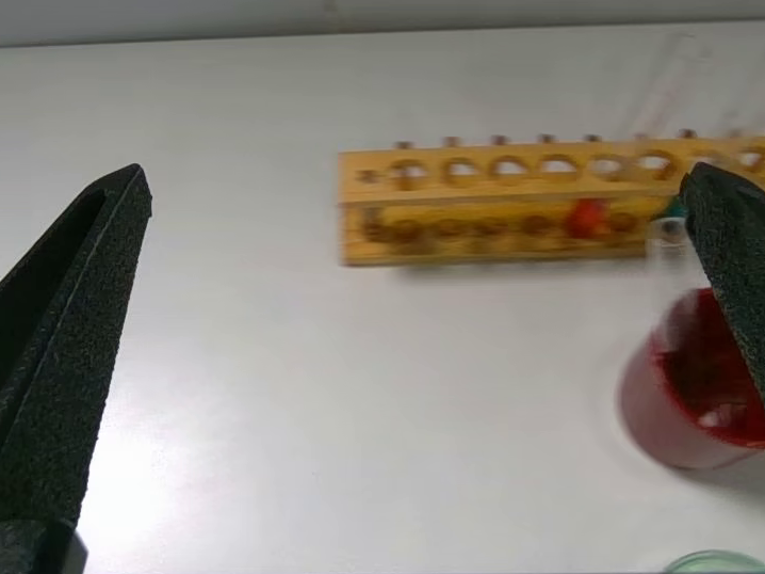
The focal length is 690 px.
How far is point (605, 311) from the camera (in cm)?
45.4
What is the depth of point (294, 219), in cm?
50.3
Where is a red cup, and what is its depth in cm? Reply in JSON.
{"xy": [696, 366], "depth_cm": 39.8}
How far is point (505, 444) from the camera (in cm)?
41.3
